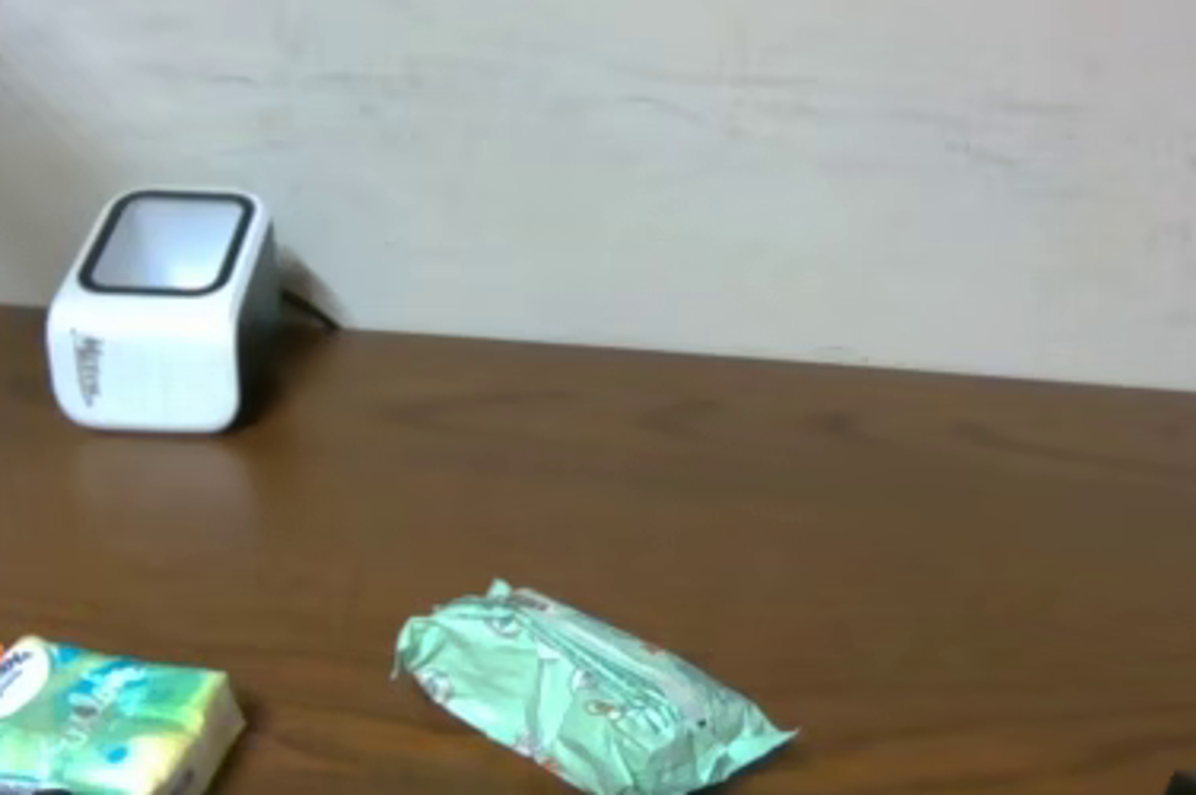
- What length does the green packet located at 574,694 have in mm?
- 105 millimetres.
- How far should the jaws open to grab the green packet located at 574,694 in mm?
- 47 millimetres.
